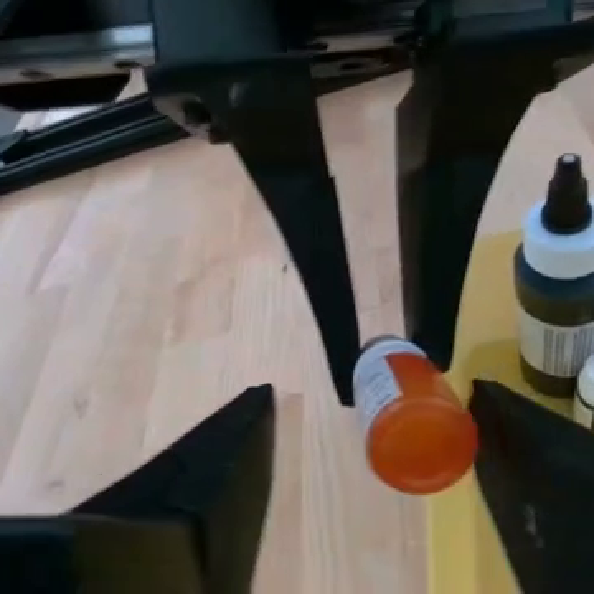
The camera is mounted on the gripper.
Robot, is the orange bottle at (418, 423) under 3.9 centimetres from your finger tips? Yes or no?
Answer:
Yes
